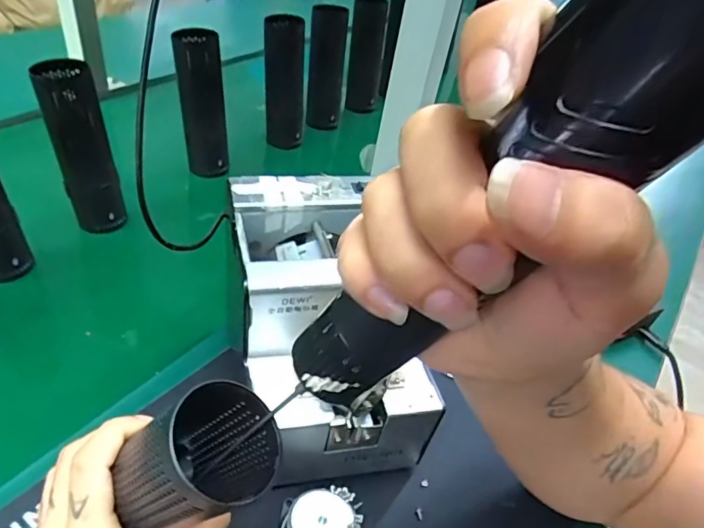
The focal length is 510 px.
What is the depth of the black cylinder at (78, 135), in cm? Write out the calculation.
Opposite edges: (56, 59), (110, 232)
Physical span ≈ 18.9 cm
Apparent span = √((110 − 56)² + (232 − 59)²) = 181 px
Depth = focal length × physical span / apparent span = 510 × 18.9 / 181 = 53.3 cm
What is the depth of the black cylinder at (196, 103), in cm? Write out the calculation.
Opposite edges: (194, 28), (212, 178)
Physical span ≈ 18.8 cm
Apparent span = √((212 − 194)² + (178 − 28)²) = 151 px
Depth = focal length × physical span / apparent span = 510 × 18.8 / 151 = 63.5 cm
